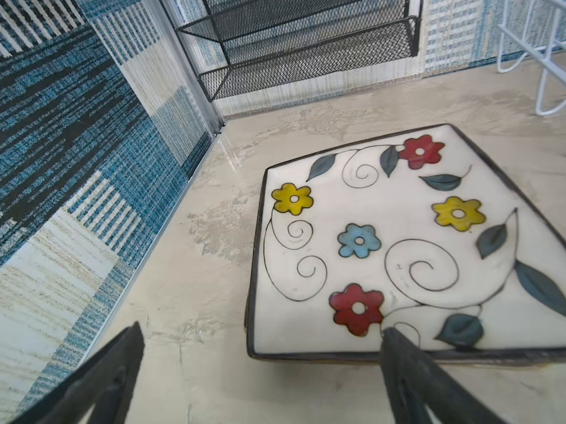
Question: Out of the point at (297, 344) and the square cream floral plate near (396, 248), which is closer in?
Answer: the point at (297, 344)

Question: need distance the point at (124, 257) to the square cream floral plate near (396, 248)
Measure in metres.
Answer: 0.384 metres

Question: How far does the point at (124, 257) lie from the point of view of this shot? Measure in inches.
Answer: 14.6 inches

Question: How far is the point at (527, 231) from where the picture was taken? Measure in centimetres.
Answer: 18.4 centimetres

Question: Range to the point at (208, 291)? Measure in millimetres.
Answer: 268 millimetres

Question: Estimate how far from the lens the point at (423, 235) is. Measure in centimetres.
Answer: 21.2 centimetres

